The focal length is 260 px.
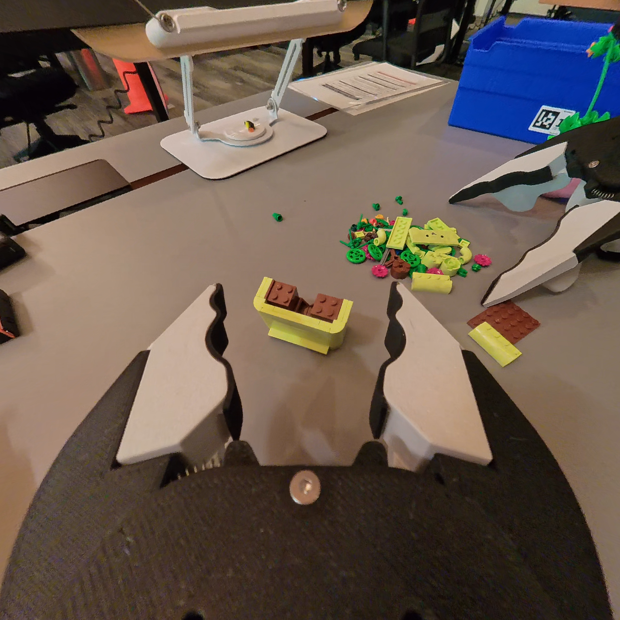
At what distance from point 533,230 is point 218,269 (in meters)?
0.34

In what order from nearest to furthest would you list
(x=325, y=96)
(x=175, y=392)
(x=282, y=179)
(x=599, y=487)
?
(x=175, y=392) → (x=599, y=487) → (x=282, y=179) → (x=325, y=96)

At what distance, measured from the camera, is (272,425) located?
16.9cm

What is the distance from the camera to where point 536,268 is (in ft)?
0.64

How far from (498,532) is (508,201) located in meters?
0.34

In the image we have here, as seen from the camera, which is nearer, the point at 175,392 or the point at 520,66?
the point at 175,392

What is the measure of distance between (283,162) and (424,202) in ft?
0.66

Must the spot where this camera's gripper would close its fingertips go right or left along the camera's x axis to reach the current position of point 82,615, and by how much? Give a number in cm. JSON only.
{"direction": "left", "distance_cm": 3.2}

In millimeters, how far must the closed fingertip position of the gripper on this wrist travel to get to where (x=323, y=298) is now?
25

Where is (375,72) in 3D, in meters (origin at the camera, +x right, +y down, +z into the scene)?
(0.153, -0.554, 0.607)

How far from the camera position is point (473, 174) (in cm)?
34.8

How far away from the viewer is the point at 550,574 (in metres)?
0.04

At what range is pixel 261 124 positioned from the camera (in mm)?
419

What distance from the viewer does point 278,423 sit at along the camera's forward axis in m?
0.17

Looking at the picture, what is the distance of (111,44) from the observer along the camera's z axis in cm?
22.3

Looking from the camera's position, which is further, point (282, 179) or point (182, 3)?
point (282, 179)

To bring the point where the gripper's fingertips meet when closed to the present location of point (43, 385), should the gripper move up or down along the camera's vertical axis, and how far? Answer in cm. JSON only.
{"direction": "down", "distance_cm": 6.8}

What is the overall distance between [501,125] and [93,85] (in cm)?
390.4

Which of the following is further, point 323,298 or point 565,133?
point 565,133

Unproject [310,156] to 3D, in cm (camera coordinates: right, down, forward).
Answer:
(0.1, -22.3, 37.8)

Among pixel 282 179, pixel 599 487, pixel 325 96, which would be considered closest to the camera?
pixel 599 487

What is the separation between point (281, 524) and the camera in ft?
0.15

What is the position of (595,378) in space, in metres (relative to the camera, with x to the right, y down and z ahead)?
(0.205, 0.049, 0.187)

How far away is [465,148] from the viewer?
1.279 ft

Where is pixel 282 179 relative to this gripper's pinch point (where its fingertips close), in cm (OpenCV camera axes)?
(-3.6, -15.7, 18.9)

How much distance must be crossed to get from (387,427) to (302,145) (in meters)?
0.43

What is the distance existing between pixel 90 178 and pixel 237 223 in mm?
230
